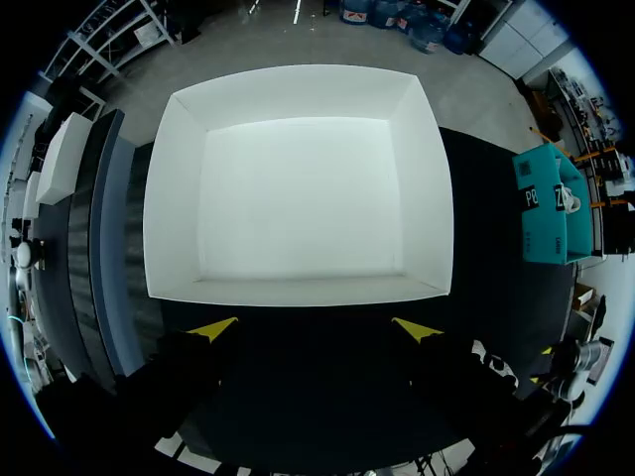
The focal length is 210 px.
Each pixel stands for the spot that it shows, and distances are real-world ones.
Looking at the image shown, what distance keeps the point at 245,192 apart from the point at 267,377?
0.355m

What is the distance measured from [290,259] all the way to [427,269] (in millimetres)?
216

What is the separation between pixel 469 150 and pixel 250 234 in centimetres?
50.7

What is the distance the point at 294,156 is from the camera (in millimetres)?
346

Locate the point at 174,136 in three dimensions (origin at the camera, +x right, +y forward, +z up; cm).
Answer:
(-22.2, 24.2, 16.8)

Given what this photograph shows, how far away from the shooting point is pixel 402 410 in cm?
34.7

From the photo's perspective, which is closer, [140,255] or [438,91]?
[438,91]

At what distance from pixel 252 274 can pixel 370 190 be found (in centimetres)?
24.9

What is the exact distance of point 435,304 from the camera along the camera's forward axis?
34.9 cm

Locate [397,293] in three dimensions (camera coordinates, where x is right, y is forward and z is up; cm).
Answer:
(9.9, 23.6, -6.1)

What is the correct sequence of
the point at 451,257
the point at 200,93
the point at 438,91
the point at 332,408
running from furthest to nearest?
1. the point at 332,408
2. the point at 438,91
3. the point at 200,93
4. the point at 451,257

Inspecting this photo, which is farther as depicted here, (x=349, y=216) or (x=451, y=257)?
(x=349, y=216)

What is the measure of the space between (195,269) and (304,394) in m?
0.324

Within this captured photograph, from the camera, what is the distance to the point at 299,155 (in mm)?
347

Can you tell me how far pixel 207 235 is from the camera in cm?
34.6

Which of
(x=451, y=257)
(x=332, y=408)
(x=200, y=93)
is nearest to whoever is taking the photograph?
(x=451, y=257)

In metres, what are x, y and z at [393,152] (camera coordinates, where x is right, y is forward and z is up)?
(0.145, 0.347, 0.170)

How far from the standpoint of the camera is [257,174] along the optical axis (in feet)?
1.137

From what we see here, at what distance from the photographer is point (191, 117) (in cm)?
27.9

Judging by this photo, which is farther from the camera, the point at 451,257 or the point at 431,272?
the point at 431,272

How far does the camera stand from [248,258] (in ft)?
1.138

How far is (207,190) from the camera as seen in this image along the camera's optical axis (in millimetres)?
346

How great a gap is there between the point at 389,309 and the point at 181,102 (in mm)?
512
